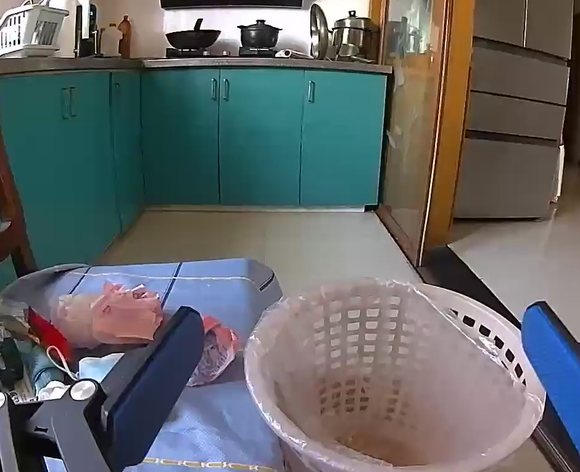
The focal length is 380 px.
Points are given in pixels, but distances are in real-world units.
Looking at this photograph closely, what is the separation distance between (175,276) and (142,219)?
143.5cm

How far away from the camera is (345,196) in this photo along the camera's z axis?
201.0cm

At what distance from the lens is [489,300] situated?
1.22 m

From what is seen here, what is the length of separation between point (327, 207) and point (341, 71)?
28.20 inches

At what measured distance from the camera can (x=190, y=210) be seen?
1.99 metres

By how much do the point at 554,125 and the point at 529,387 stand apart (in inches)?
80.83

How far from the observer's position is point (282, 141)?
1873 millimetres

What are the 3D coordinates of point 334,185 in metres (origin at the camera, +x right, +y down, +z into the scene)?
(0.234, -0.267, 1.977)

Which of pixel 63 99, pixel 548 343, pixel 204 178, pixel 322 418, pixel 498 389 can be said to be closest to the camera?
pixel 548 343

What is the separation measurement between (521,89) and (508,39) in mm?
281

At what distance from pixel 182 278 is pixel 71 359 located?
0.23m

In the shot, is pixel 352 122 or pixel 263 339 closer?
pixel 263 339

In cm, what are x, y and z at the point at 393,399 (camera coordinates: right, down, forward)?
(13.1, 22.6, 47.2)

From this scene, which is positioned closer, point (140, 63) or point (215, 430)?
point (215, 430)

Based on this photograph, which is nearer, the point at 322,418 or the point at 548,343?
the point at 548,343

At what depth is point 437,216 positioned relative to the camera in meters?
1.48

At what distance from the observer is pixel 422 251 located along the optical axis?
1458 millimetres

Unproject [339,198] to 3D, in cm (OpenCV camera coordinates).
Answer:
(26.4, -20.2, 200.8)

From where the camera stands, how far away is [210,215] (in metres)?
1.95

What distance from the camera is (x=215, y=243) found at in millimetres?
1670

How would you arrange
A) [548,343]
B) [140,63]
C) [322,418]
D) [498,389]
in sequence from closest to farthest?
[548,343], [498,389], [322,418], [140,63]

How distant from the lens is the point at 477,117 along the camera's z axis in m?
1.68

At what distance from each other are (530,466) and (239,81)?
1.86 m
